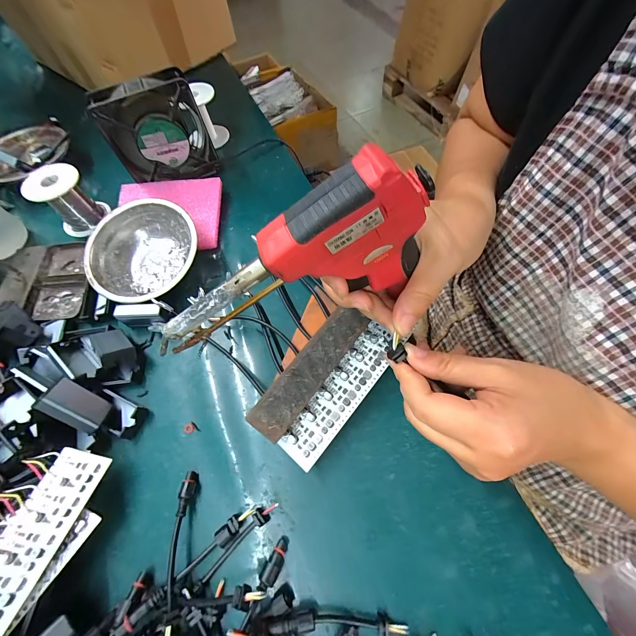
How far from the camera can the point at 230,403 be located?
0.286m

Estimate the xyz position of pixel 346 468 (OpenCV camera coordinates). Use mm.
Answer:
(25, 132, 254)

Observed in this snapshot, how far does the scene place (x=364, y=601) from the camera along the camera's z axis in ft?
0.710

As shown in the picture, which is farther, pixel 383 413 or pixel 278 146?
pixel 278 146

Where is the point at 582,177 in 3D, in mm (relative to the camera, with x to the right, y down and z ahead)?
(169, -90, 184)

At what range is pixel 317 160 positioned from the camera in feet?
3.610

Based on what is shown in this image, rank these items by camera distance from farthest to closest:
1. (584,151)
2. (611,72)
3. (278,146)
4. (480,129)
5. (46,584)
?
(278,146) > (480,129) > (46,584) > (584,151) > (611,72)

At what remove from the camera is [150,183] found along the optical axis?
1.322 ft

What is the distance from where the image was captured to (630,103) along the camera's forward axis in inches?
6.09

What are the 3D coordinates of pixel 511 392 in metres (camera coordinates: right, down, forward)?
(0.112, 0.043, 0.167)

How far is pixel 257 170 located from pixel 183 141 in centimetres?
10.4

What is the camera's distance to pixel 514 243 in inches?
9.06

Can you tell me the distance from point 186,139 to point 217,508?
440 mm

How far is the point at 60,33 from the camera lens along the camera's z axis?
46.6 cm

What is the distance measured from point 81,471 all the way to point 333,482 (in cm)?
20.6

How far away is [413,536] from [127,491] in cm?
25.1

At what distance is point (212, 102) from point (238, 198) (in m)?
0.164

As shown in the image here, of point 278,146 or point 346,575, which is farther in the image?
point 278,146

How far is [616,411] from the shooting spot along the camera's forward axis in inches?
6.75

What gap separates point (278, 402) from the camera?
0.239 metres

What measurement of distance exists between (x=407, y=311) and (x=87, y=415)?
0.947 ft

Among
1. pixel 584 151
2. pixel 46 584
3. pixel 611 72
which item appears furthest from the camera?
pixel 46 584

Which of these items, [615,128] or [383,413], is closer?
[615,128]
